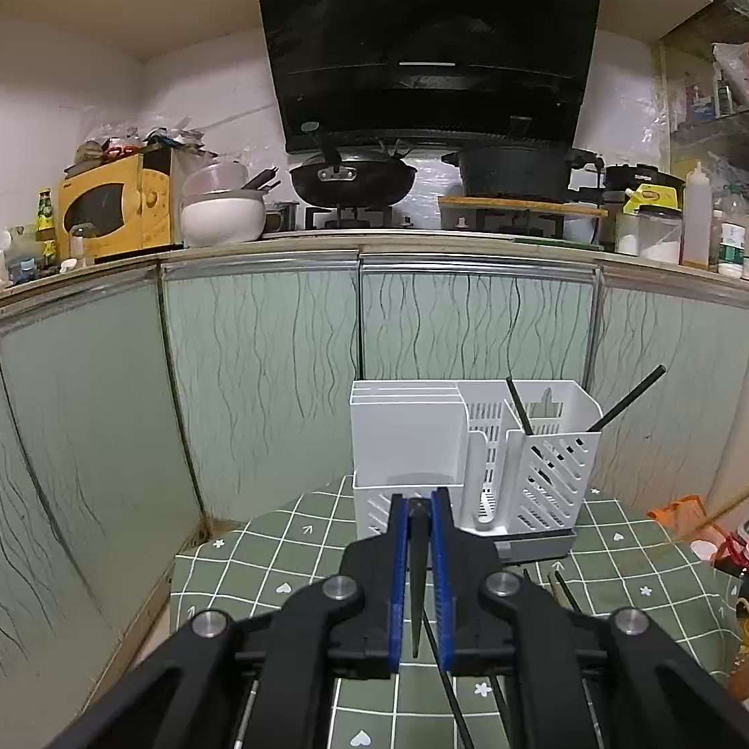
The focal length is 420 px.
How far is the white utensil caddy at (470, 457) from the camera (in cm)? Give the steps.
Physical size: about 23.6 cm
Edge pixels: (354, 460), (595, 454)
Size in the image = sqrt((595 - 354)^2 + (460 - 454)^2) = 241 px
Depth = focal length * physical size / size in the image = 420 * 23.6 / 241 = 41.1 cm
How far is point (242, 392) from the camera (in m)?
0.844
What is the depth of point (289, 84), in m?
0.894
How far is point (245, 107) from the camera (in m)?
1.068
